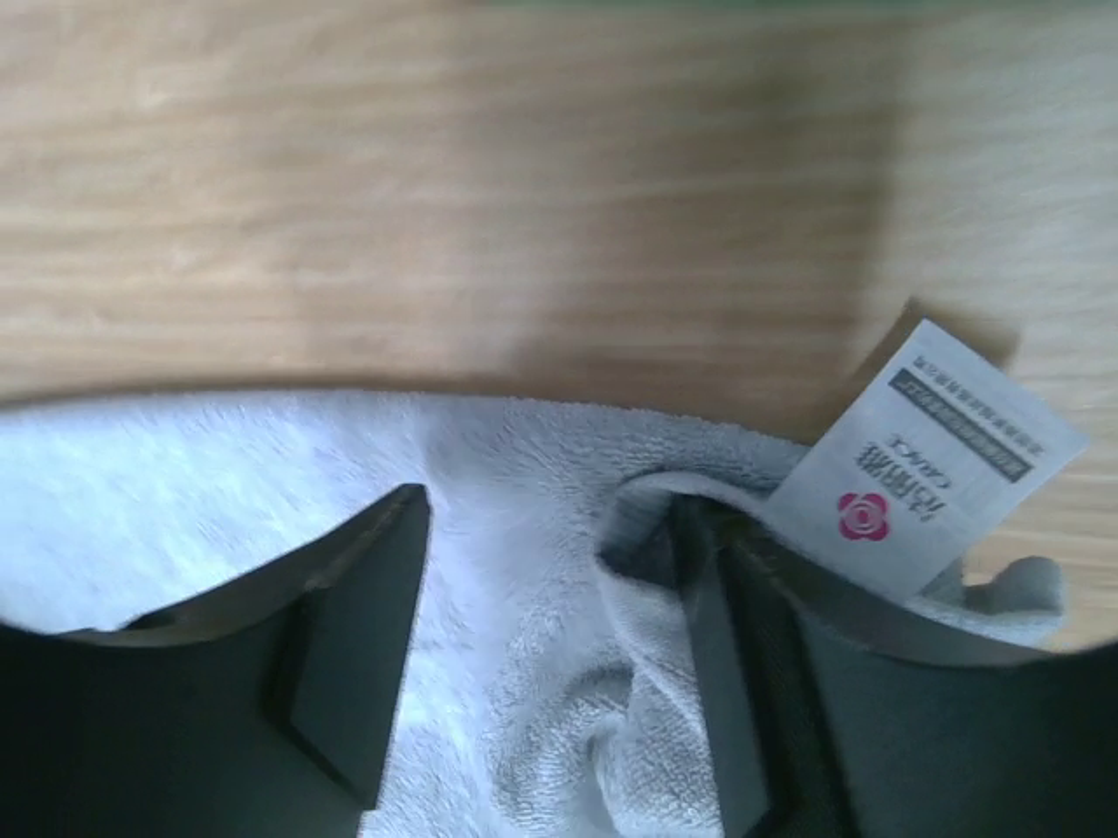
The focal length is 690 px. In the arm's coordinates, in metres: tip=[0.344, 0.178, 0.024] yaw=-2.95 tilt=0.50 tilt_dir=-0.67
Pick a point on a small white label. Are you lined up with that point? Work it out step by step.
Small white label: pixel (945, 444)
Where the gripper would land: (560, 483)
Offset right in the image ≈ 0.073 m
Offset up in the image ≈ 0.025 m
Image right, in the arm's axes = (cos(yaw), sin(yaw)) = (cos(-2.95), sin(-2.95)) = (-0.982, -0.190)
Image up, in the arm's axes = (-sin(yaw), cos(yaw)) = (0.190, -0.982)
Move = offset right × image right + offset up × image up = 0.073 × (-0.982, -0.190) + 0.025 × (0.190, -0.982) = (-0.067, -0.038) m
Goal = tip + move = (0.344, 0.178) + (-0.067, -0.038) = (0.277, 0.140) m
Distance to move = √((-0.067)² + (-0.038)²) = 0.077 m
Lined up (within 0.02 m)? 0.077 ≥ 0.02, so no
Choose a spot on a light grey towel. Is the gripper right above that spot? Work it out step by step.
Light grey towel: pixel (549, 720)
Where the gripper would land: (560, 483)
Offset right in the image ≈ -0.004 m
Offset up in the image ≈ -0.089 m
Image right, in the arm's axes = (cos(yaw), sin(yaw)) = (cos(-2.95), sin(-2.95)) = (-0.982, -0.190)
Image up, in the arm's axes = (-sin(yaw), cos(yaw)) = (0.190, -0.982)
Move = offset right × image right + offset up × image up = -0.004 × (-0.982, -0.190) + (-0.089) × (0.190, -0.982) = (-0.013, 0.088) m
Goal = tip + move = (0.344, 0.178) + (-0.013, 0.088) = (0.331, 0.266) m
Distance to move = √((-0.013)² + 0.088²) = 0.089 m
Lined up (within 0.02 m)? 0.089 ≥ 0.02, so no
